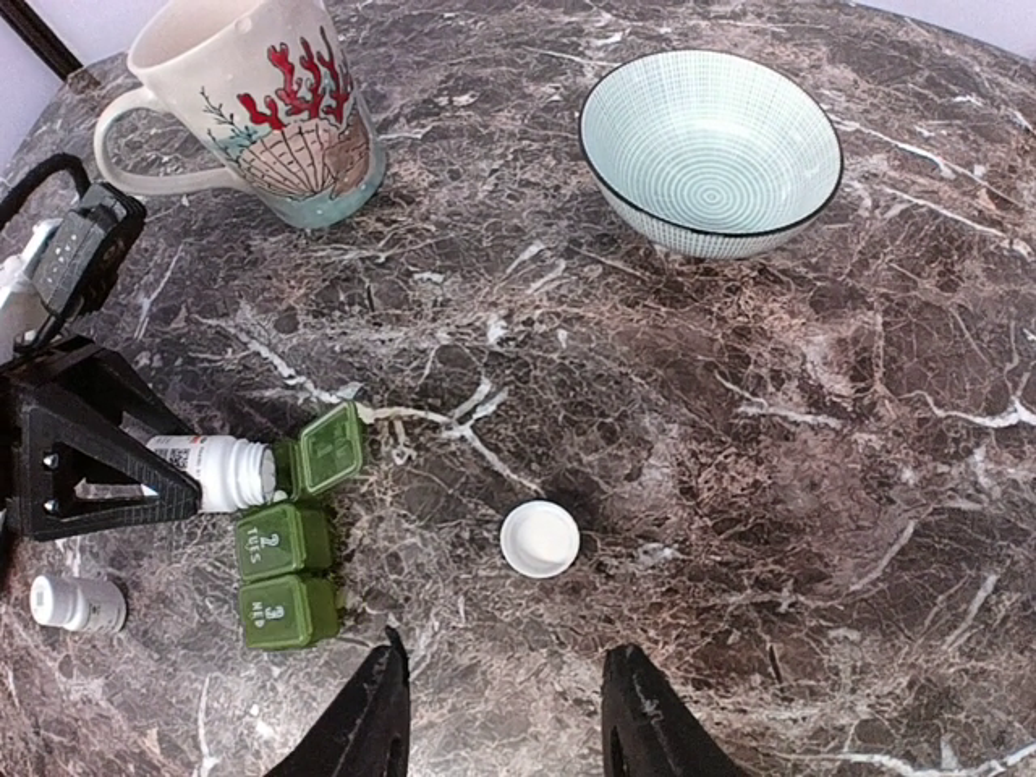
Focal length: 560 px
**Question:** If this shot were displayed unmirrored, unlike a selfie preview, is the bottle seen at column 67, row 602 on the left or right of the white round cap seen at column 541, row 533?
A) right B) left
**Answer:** B

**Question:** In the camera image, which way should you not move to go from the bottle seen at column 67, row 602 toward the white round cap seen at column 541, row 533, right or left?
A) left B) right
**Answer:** A

